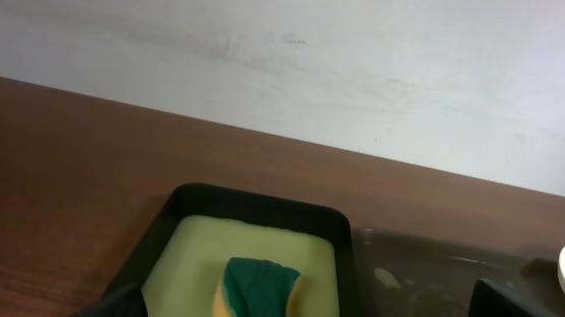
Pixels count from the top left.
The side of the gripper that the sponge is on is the left.
